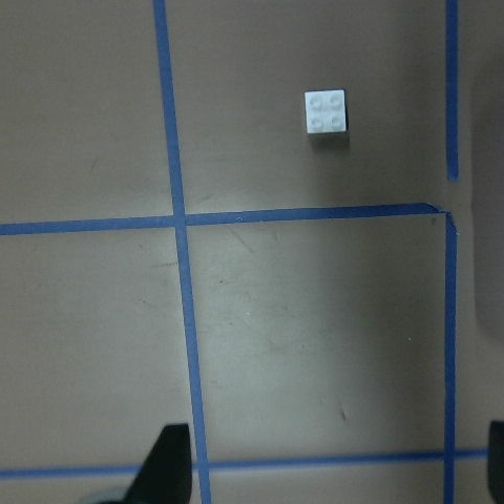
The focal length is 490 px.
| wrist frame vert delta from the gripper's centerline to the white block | 0.15 m up |
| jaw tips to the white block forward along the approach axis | 0.24 m |
